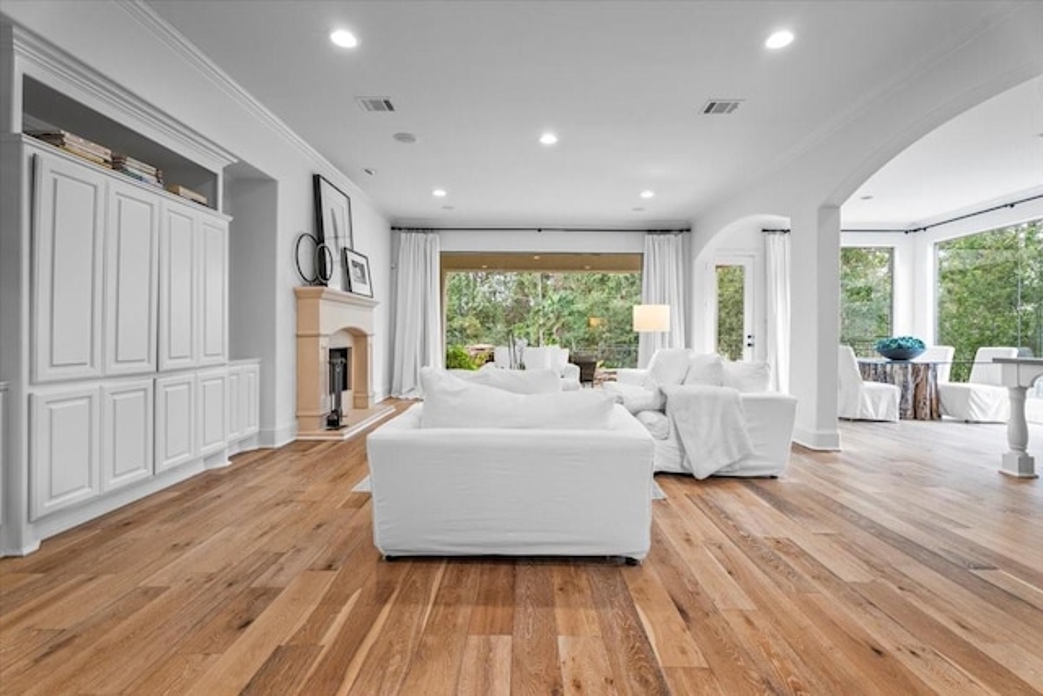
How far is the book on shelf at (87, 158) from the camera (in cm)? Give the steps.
Endpoints: (61, 148), (112, 163)
Real span ≈ 27.3 cm
Apparent span = √((112 − 61)² + (163 − 148)²) = 53 px
Focal length ≈ 540 px
Depth = focal length × real span ÷ apparent span = 540 × 27.3 ÷ 53 = 278.2 cm
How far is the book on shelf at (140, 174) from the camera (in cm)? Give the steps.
Endpoints: (114, 170), (156, 175)
Real span ≈ 24.6 cm
Apparent span = √((156 − 114)² + (175 − 170)²) = 42 px
Depth = focal length × real span ÷ apparent span = 540 × 24.6 ÷ 42 = 316.3 cm
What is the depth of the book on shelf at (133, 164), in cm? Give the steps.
Endpoints: (112, 160), (159, 170)
Real span ≈ 26.9 cm
Apparent span = √((159 − 112)² + (170 − 160)²) = 48 px
Depth = focal length × real span ÷ apparent span = 540 × 26.9 ÷ 48 = 302.6 cm
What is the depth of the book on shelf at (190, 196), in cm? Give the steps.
Endpoints: (166, 186), (209, 203)
Real span ≈ 30.6 cm
Apparent span = √((209 − 166)² + (203 − 186)²) = 46 px
Depth = focal length × real span ÷ apparent span = 540 × 30.6 ÷ 46 = 359.2 cm
